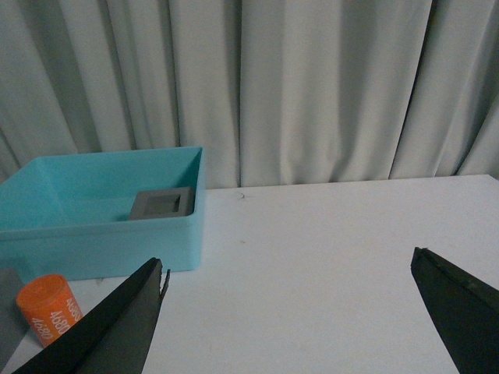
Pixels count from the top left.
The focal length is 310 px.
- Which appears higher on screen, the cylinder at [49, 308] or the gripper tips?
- The gripper tips.
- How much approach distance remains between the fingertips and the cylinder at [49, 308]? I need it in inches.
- About 5.6 in.
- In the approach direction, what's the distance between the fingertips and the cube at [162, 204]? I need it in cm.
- About 32.8 cm.
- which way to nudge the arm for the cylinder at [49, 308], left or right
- Left.
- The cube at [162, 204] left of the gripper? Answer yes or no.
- Yes.
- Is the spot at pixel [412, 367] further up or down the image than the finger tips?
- Down.
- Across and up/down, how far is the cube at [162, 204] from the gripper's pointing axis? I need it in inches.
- 5.7 in left and 7.4 in down.
